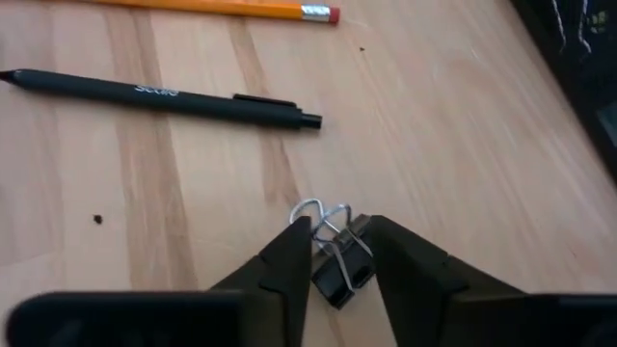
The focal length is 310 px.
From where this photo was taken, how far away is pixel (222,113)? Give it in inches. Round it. ~5 inches
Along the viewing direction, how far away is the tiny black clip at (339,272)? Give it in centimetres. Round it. ~12 centimetres
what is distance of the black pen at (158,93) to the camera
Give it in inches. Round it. ~5 inches
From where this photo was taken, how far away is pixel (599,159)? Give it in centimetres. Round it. ~15 centimetres
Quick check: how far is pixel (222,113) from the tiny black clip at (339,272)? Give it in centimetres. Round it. ~8 centimetres
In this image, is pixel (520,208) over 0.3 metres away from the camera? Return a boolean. False
